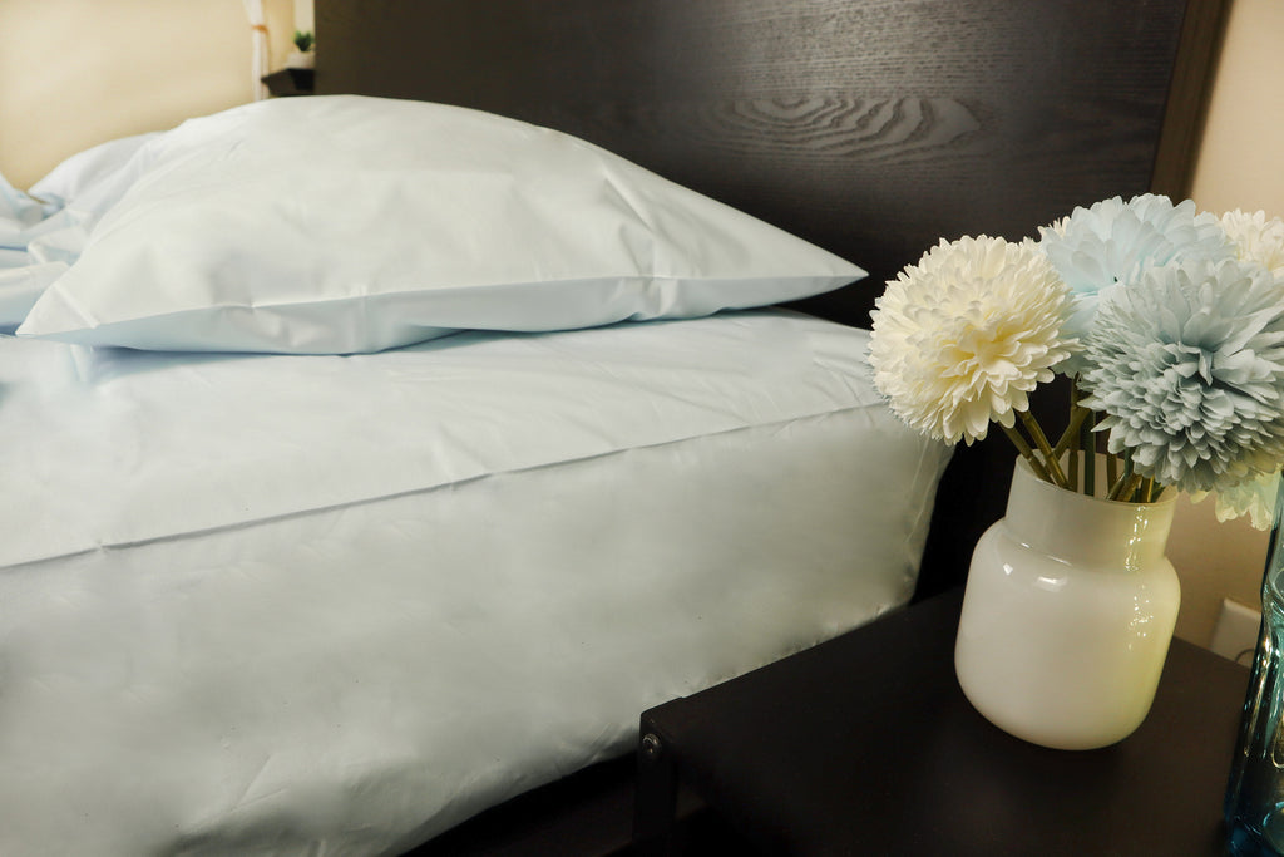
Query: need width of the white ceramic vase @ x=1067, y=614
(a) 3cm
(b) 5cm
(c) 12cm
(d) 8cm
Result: c
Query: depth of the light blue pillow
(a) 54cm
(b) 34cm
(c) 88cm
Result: c
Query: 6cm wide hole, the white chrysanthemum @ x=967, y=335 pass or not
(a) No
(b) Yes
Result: a
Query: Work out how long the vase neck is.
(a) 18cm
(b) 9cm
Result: b
